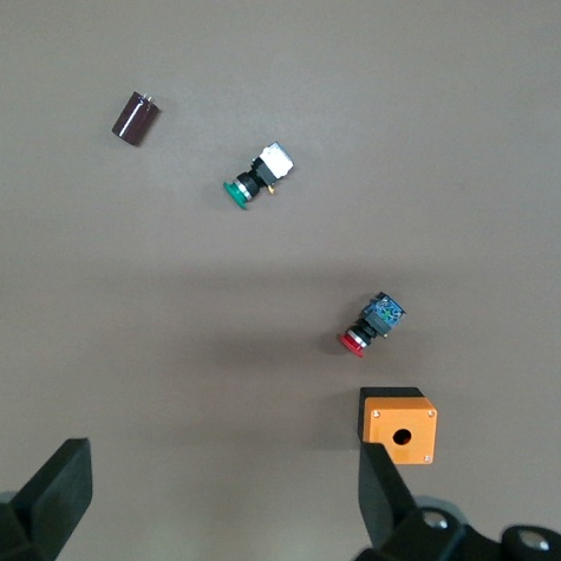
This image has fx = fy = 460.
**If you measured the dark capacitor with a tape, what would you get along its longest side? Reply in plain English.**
Around 5.3 centimetres long.

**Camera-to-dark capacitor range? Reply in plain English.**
It's about 49.8 centimetres away.

